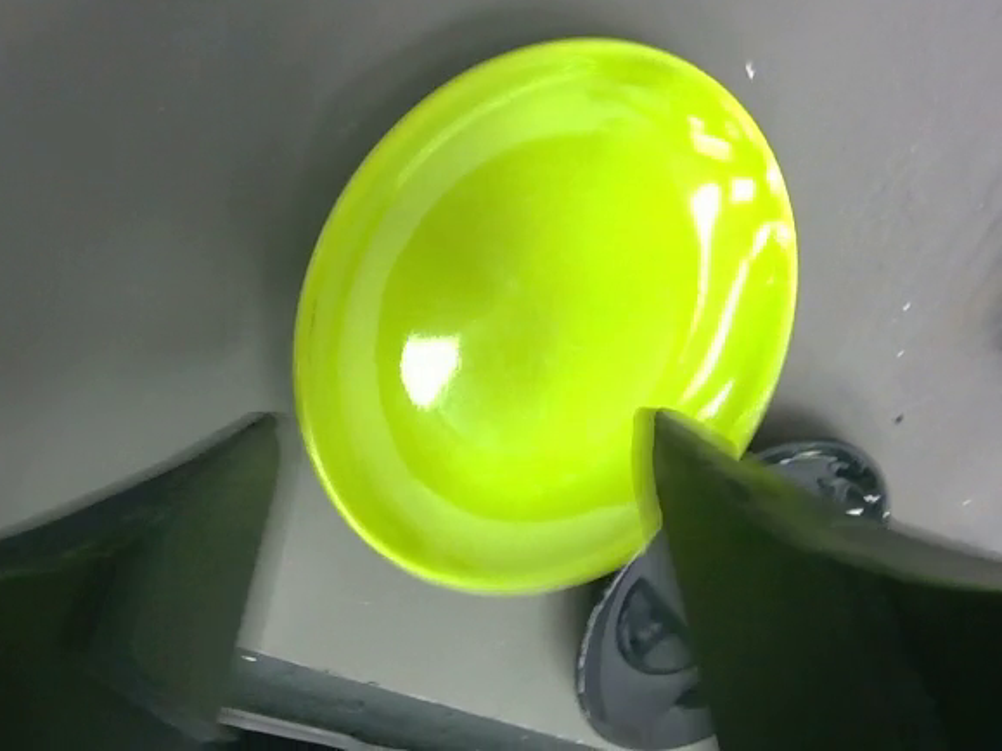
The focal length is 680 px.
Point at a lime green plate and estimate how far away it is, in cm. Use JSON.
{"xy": [558, 253], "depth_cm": 18.3}
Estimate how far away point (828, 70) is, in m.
0.200
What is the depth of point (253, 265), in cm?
15.9
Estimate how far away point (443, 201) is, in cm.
16.5
